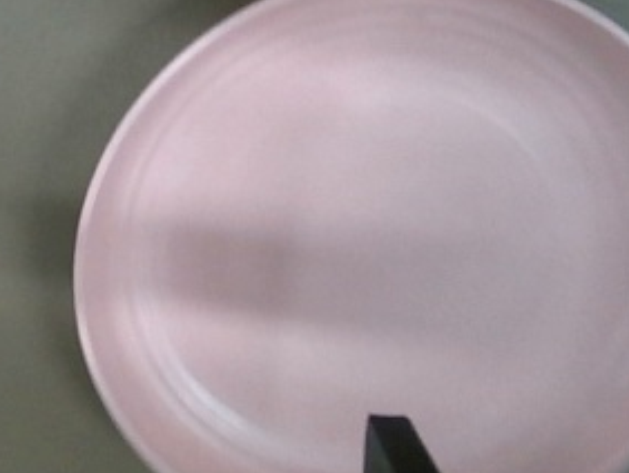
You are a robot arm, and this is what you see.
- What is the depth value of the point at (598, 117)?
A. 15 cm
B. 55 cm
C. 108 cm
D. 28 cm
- D. 28 cm
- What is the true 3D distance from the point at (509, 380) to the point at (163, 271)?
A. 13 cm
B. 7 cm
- A. 13 cm
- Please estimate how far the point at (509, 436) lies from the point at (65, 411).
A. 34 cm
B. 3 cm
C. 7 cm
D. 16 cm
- D. 16 cm
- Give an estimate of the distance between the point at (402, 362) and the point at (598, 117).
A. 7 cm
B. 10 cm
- B. 10 cm
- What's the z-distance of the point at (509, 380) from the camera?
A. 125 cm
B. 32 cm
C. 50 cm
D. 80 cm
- B. 32 cm
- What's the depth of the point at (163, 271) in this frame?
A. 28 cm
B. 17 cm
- A. 28 cm
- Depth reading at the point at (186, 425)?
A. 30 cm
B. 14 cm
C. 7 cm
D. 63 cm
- A. 30 cm
